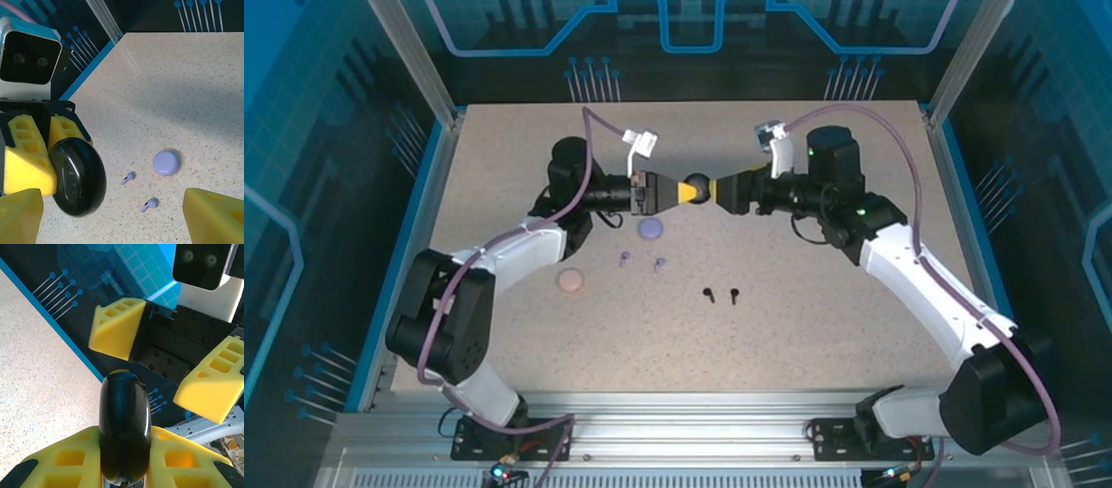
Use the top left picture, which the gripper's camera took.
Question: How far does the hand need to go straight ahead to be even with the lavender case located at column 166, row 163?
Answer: 23.0 centimeters from the fingertips.

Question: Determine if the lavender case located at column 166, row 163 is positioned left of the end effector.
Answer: no

